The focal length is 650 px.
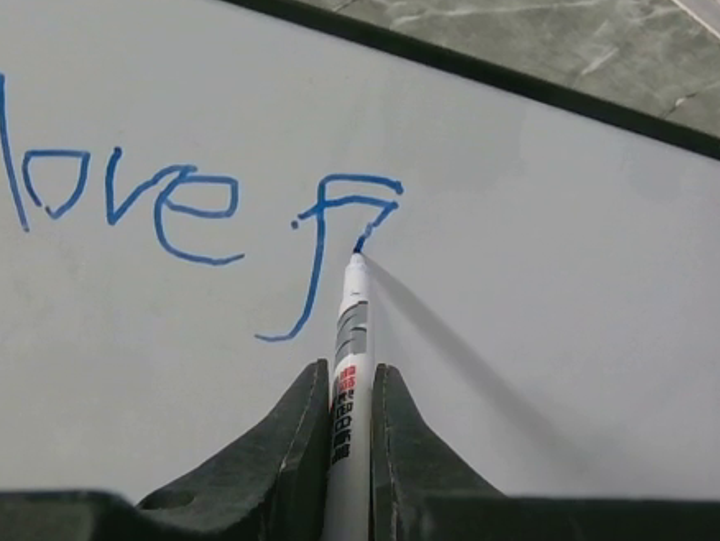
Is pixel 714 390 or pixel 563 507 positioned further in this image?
pixel 714 390

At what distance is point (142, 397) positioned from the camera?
0.847 ft

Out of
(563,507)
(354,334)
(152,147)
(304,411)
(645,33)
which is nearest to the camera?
(563,507)

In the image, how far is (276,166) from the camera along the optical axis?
0.675ft

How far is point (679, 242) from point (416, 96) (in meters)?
0.091

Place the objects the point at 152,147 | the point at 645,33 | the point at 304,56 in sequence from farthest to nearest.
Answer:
the point at 645,33, the point at 152,147, the point at 304,56

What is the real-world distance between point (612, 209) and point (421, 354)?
7.9cm

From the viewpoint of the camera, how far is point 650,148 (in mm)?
184

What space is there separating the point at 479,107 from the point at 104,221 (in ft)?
0.432

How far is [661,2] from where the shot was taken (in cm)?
46.5

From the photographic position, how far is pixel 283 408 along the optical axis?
113mm

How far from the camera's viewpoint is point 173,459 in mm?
269

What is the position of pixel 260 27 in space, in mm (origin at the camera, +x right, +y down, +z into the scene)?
(-28, -70, 189)

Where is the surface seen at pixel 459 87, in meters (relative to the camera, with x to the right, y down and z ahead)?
(0.029, -0.052, 0.186)

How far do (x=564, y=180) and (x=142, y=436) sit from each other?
0.639ft

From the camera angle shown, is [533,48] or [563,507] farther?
[533,48]

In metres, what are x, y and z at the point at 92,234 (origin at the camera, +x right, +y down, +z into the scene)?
(-0.093, -0.013, 0.229)

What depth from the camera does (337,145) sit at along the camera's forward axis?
0.653 ft

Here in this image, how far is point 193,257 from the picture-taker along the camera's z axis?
22.5 cm

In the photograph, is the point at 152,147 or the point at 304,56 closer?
the point at 304,56

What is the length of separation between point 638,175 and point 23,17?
19.0 centimetres

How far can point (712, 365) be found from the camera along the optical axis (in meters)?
0.209

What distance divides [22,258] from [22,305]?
0.020 metres
